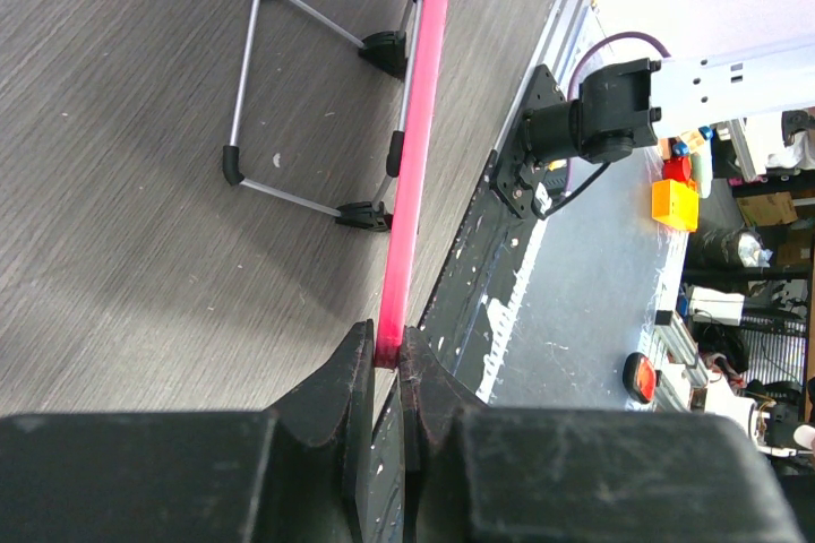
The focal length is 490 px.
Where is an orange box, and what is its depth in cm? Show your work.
Position in the image: (672, 195)
Edge pixels: (674, 228), (676, 181)
Size in pixels = sqrt((676 - 674)^2 + (228 - 181)^2) = 47 px
Actual size ≈ 8.6 cm
Depth = focal length * actual size / size in pixels = 490 * 8.6 / 47 = 89.7 cm
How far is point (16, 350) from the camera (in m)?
0.249
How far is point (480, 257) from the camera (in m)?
0.516
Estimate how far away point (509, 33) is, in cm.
56.8
